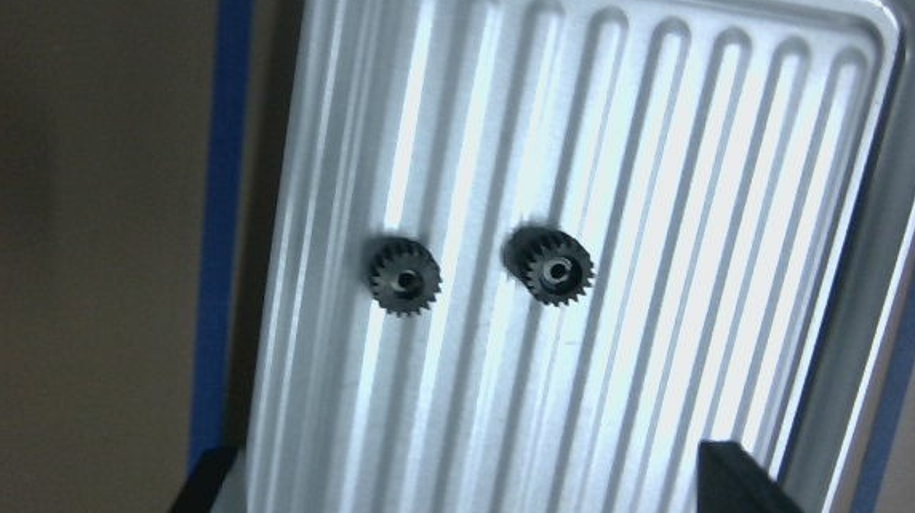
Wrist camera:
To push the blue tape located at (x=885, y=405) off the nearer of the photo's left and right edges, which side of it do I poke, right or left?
Left
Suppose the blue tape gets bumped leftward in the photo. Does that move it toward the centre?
Yes
